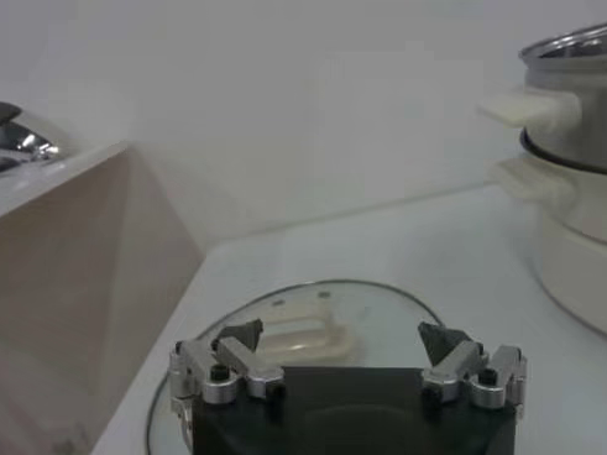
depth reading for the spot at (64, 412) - 92 cm
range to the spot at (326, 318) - 36 cm
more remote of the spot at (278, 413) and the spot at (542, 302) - the spot at (542, 302)
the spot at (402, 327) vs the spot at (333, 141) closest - the spot at (402, 327)
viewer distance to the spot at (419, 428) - 13 cm
